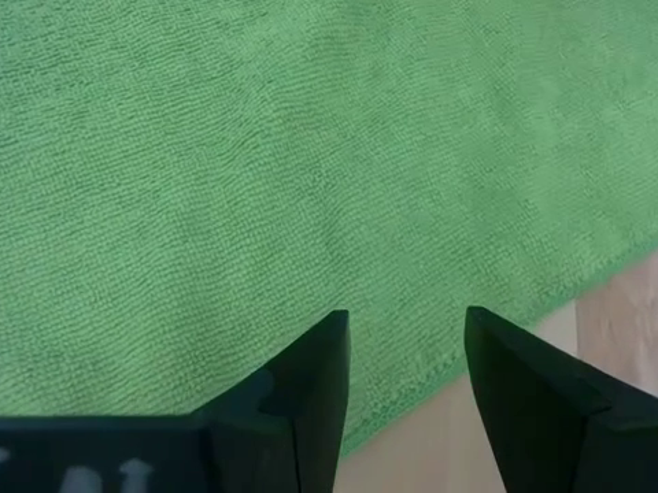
true distance point 240,228 to point 581,181: 0.127 meters
point 337,56 depth (from camera): 0.171 meters
point 15,408 camera range: 0.129 meters
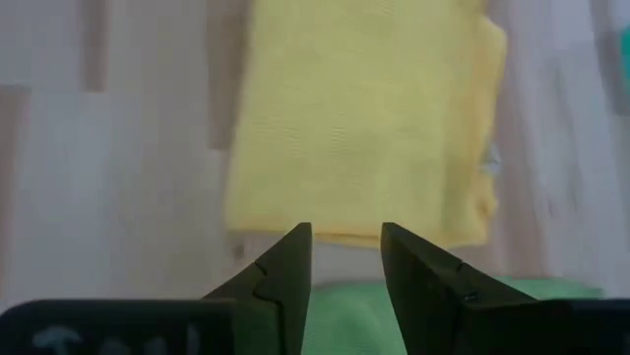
true distance point 66,216 to point 305,336: 0.119 meters
point 430,316 depth (from camera): 0.071 meters
point 444,102 camera range: 0.204 meters
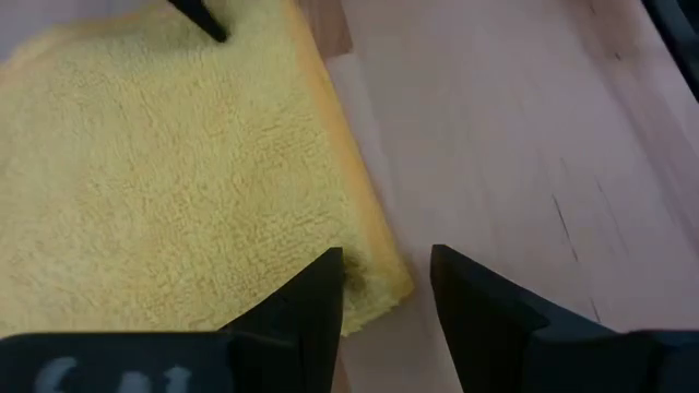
true distance point 248,285 to point 390,276: 0.047 meters
point 418,94 depth (from camera): 0.130 meters
point 339,38 camera range: 0.141 meters
